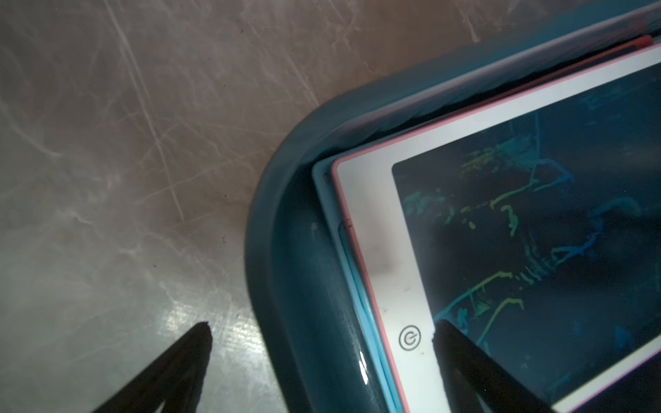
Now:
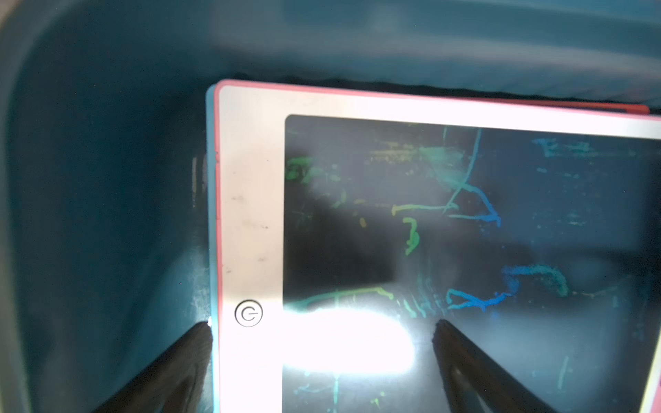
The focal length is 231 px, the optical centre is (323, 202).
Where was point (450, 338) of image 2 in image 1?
on the gripper
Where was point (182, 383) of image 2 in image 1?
on the gripper
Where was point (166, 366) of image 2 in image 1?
on the gripper
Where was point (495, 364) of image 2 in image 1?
on the gripper
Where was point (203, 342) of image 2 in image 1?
on the gripper
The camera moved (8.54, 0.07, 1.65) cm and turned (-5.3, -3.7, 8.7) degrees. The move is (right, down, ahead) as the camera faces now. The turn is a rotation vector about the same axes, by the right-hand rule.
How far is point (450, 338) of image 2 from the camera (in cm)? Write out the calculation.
Match in image 1: it moves with the camera, so can't triangulate
Depth by eye: about 8.8 cm
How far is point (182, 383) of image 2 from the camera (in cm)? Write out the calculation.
Match in image 1: it moves with the camera, so can't triangulate
Depth by eye: about 7.6 cm
